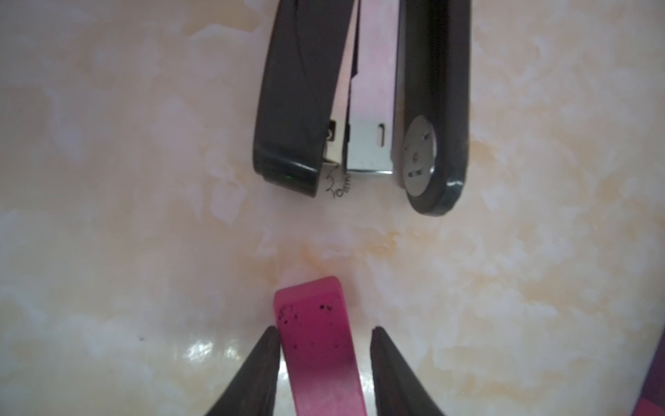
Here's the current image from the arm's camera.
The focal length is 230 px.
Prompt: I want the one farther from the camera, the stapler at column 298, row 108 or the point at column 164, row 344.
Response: The point at column 164, row 344.

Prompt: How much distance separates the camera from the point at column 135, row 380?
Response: Close to 102 mm.

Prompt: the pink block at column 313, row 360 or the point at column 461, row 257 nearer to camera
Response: The pink block at column 313, row 360 is nearer the lens.

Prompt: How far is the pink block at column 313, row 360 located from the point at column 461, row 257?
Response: Somewhere around 84 mm.

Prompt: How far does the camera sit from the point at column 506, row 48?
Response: Depth: 113 mm.

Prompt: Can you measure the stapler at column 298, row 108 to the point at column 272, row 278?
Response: The distance is about 69 mm.

